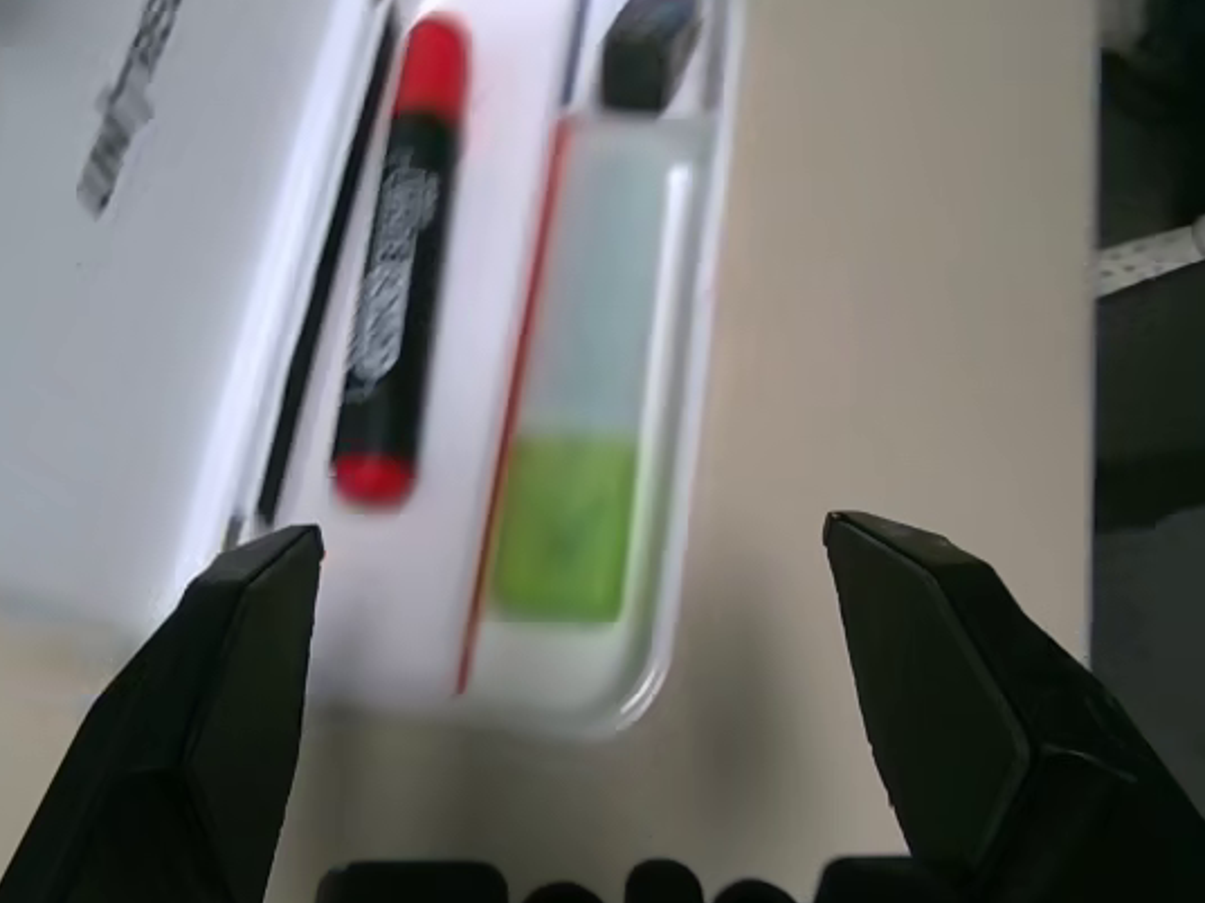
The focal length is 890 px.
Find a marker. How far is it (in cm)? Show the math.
Pixel: (385, 389)
Edges: (369, 255), (442, 266)
Size in the image = √((442 − 369)² + (266 − 255)²) = 74 px
Actual size ≈ 1.6 cm
Distance = focal length × actual size / size in the image = 890 × 1.6 / 74 = 19.2 cm
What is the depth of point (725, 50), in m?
0.213
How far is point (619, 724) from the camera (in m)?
0.166
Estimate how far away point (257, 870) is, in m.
0.094
